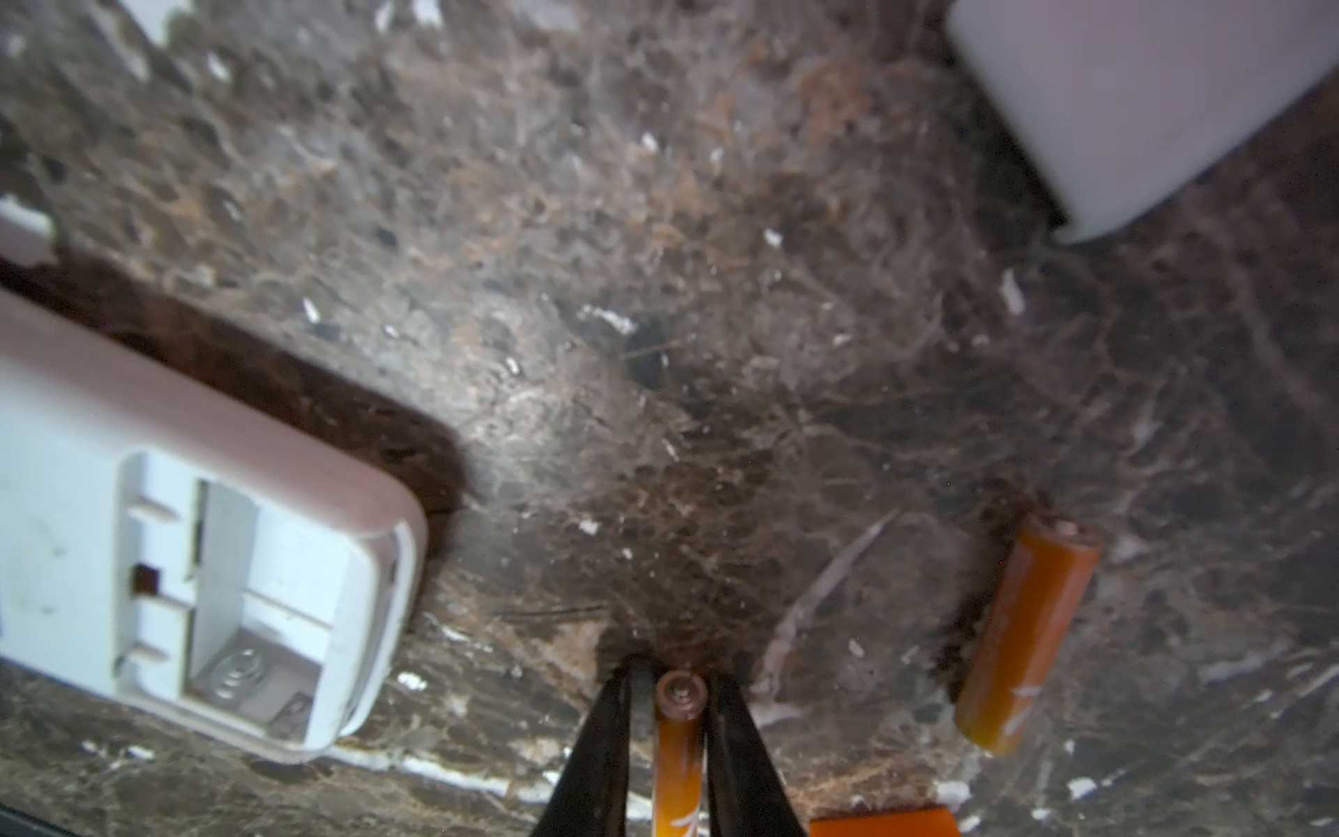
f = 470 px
1. Estimate the actual length of the thin orange cylindrical battery at column 1057, row 550. A rough figure will do.
4 centimetres.
